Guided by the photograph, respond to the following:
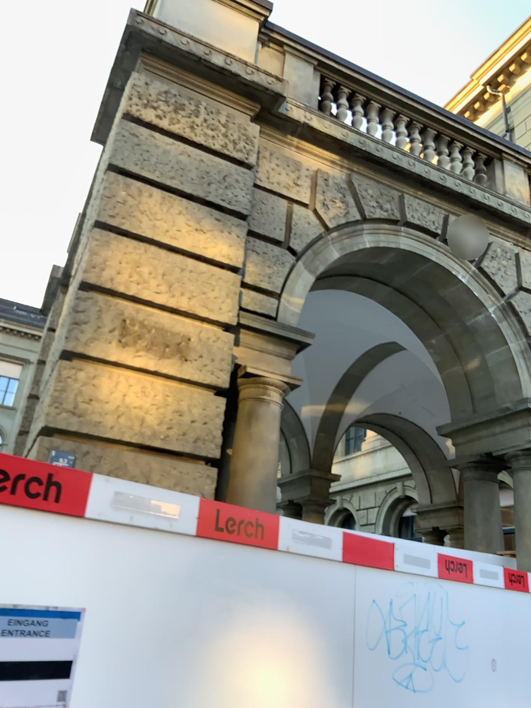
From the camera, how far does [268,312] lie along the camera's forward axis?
4.90 m

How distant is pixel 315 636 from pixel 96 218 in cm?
310

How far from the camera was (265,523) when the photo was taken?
8.75 ft

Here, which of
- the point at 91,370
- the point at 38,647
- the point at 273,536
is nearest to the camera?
the point at 38,647

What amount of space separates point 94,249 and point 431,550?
9.81 feet

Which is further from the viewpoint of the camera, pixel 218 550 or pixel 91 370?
pixel 91 370

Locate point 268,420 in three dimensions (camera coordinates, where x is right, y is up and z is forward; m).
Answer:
(0.03, -0.57, 4.62)

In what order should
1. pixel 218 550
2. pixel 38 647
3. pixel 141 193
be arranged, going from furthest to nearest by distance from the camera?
pixel 141 193 → pixel 218 550 → pixel 38 647

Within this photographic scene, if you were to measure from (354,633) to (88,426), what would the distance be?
6.41 feet

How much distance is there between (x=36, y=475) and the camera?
1882mm

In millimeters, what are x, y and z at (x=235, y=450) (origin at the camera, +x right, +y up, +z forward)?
(-217, -768, 4371)

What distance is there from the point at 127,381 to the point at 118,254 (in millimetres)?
944

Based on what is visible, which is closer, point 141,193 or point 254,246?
point 141,193

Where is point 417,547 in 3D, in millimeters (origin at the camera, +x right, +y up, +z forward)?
(893, -1171, 3457)

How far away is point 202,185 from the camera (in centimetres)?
477

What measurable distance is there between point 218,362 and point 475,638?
251cm

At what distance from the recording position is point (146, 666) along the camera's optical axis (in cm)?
206

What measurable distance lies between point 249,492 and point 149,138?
2.83 metres

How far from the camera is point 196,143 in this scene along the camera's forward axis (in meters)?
4.88

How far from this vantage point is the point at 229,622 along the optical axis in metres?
2.38

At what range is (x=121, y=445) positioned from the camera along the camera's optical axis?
3742mm

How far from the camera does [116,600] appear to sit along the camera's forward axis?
2.03 meters

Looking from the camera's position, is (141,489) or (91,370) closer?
(141,489)
